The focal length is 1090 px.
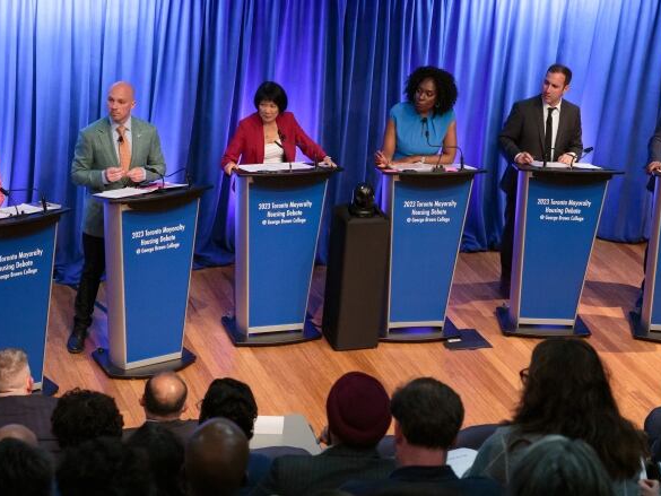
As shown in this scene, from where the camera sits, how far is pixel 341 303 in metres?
6.32

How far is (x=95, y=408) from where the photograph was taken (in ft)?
11.4

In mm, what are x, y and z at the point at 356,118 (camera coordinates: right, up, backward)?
(183, 915, -7679)

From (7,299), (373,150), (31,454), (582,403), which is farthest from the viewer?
(373,150)

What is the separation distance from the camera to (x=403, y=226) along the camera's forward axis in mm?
6318

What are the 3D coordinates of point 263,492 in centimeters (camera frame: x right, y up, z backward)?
(-19, -71, -318)

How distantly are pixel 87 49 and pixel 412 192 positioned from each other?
225 centimetres

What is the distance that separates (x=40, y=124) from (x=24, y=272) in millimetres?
1774

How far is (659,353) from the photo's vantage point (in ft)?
21.7

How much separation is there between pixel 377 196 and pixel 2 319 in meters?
3.49

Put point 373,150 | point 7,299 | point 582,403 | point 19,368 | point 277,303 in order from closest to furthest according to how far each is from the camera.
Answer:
point 582,403
point 19,368
point 7,299
point 277,303
point 373,150

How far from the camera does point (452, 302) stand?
726cm

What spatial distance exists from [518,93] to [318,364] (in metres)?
2.98

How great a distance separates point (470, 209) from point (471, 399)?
280 cm

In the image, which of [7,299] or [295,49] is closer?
[7,299]

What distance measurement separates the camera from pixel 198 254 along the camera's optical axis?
7677mm

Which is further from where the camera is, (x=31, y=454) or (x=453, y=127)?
(x=453, y=127)

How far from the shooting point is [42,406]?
159 inches

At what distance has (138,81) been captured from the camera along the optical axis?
7.06m

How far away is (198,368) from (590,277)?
3.22m

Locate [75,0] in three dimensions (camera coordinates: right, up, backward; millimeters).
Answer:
(-1567, 1518, -6704)

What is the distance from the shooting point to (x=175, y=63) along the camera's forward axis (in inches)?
281

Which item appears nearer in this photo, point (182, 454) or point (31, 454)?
point (31, 454)
